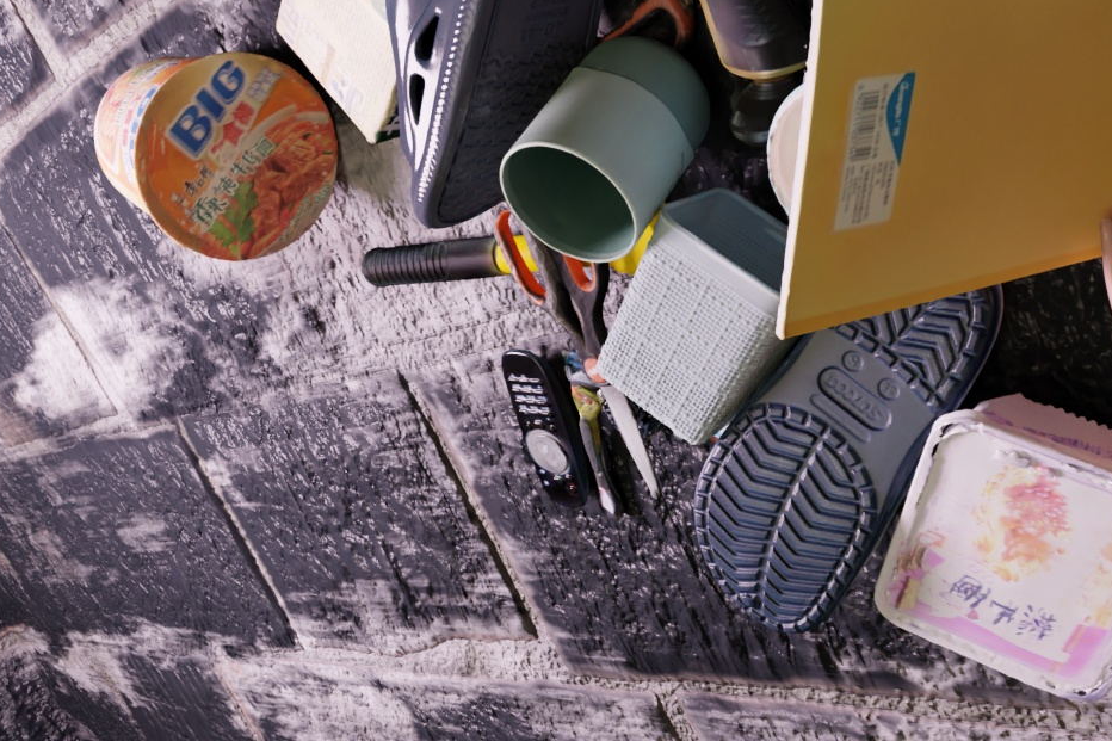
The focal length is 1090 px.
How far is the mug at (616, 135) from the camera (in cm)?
60.9
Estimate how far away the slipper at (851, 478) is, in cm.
61.8
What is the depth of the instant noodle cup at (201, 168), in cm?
81.5
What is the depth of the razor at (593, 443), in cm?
80.2
